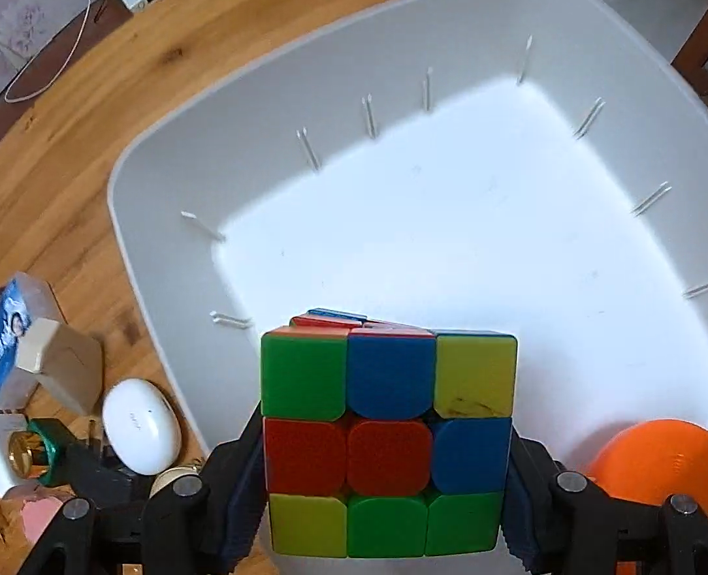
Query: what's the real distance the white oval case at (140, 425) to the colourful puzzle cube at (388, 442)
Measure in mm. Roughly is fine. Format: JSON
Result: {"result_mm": 162}
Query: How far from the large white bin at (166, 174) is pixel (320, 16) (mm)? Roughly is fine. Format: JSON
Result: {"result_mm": 193}
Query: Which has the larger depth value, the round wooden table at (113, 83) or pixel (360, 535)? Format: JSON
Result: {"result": "round wooden table at (113, 83)"}
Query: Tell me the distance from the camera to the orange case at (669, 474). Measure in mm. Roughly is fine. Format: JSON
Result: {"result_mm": 103}
